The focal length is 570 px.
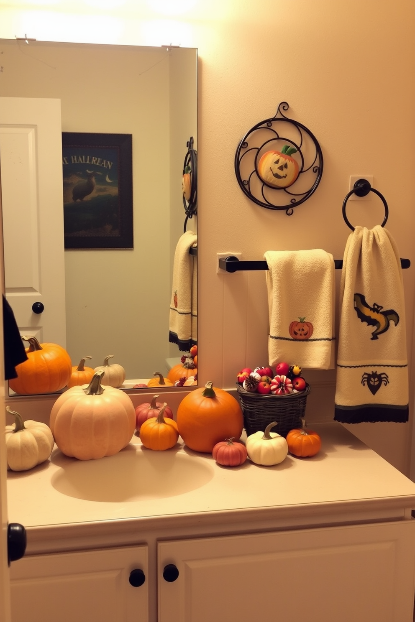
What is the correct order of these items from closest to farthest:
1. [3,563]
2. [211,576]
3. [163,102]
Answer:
1. [3,563]
2. [211,576]
3. [163,102]

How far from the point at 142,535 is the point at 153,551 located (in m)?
0.05

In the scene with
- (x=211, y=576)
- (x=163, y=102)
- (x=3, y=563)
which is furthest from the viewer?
(x=163, y=102)

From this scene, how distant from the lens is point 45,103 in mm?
1491

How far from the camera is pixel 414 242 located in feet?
5.81

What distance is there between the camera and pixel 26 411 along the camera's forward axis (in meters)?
1.58

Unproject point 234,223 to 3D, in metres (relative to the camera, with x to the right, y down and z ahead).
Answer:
(0.08, -0.25, 1.66)

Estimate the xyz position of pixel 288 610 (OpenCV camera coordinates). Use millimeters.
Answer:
(179, 658, 1248)

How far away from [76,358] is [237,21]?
1.04 m

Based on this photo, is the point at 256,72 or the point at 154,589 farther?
the point at 256,72

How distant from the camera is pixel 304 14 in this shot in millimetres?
1613

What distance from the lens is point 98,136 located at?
1528 mm

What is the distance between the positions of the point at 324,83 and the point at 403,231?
0.51m

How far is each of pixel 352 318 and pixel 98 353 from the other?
2.38 ft

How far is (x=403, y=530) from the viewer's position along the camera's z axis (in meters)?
1.30

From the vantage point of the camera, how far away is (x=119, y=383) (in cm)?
164

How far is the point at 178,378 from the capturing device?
170cm

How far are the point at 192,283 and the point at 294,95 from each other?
0.62 m

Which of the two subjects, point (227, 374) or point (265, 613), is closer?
point (265, 613)

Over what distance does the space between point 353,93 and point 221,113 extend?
1.33ft

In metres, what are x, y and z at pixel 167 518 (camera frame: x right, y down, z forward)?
(-0.08, 0.43, 1.18)

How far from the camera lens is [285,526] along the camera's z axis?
1.26 m

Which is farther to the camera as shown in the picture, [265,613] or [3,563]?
[265,613]
